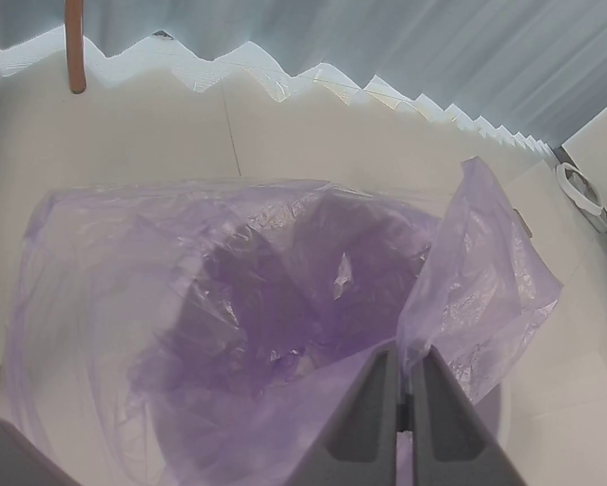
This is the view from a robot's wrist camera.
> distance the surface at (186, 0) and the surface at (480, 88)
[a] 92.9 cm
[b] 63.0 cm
[a]
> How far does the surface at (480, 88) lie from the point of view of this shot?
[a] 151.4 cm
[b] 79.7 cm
[b]
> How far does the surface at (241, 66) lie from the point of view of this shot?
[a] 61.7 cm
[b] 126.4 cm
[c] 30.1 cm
[a]
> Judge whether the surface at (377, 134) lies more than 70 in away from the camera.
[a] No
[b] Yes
[a]
